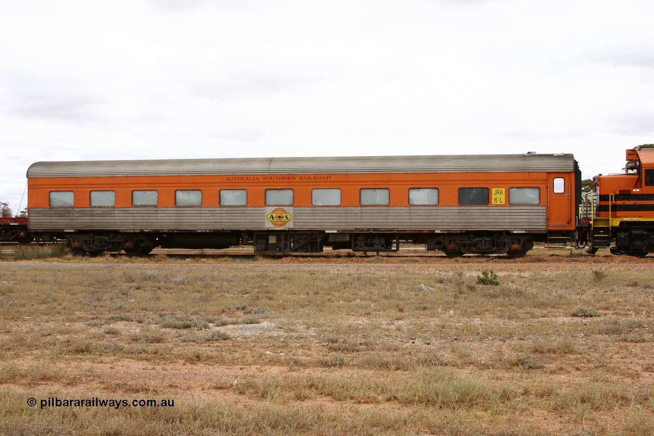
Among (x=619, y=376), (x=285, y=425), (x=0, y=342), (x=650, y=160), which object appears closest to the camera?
(x=285, y=425)

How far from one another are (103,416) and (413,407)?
279 cm

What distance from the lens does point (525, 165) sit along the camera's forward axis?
20.2 m

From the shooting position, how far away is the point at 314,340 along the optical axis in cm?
804

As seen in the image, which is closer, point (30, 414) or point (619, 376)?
point (30, 414)

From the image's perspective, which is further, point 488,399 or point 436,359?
point 436,359

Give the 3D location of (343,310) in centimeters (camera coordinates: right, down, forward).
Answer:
(31, 172, 1032)

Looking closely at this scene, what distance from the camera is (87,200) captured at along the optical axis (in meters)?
22.5

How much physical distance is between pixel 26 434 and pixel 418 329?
5678 mm

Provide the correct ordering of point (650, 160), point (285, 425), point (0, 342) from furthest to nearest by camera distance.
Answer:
point (650, 160)
point (0, 342)
point (285, 425)

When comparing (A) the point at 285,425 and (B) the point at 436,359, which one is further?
(B) the point at 436,359

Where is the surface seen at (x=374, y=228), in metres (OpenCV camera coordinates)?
(1.79, 0.39, 20.94)

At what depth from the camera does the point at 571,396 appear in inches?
212

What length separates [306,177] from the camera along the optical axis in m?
21.3

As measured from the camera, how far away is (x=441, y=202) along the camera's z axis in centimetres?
2055

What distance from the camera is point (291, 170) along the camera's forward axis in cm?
2136

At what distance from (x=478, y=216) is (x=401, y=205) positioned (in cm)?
282

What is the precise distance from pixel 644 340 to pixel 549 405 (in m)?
3.61

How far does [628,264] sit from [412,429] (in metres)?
16.3

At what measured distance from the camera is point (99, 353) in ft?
23.8

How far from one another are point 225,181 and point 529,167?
37.6 ft

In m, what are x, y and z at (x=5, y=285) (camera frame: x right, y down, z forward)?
(-7.65, 1.61, 13.18)

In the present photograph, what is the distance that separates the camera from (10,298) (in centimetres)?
1145
